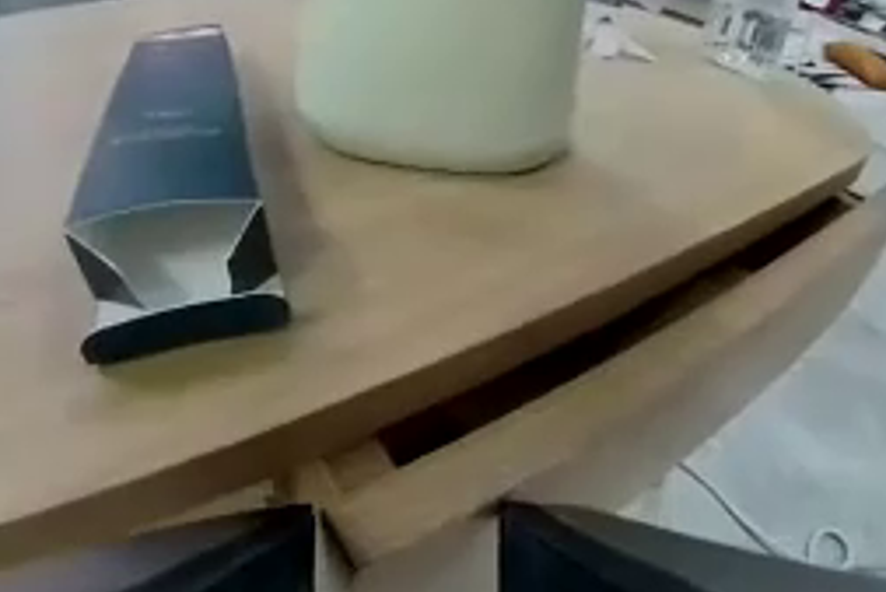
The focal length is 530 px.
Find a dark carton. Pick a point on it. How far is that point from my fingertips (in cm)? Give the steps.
Where the fingertips would meet: at (440, 498), depth ≈ 11.0 cm
Dark carton: at (169, 190), depth ≈ 11.3 cm
Forward = object depth - fingertip depth = 11.3 - 11.0 = 0.3 cm
Right of the fingertips ≈ -6.1 cm
Down from the fingertips ≈ -6.8 cm
Straight-line distance = √(forward² + right² + down²) = √(0.3² + (-6.1)² + (-6.8)²) = 9.1 cm
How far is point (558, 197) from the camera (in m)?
0.168
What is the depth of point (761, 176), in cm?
19.9
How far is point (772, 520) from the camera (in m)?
0.521
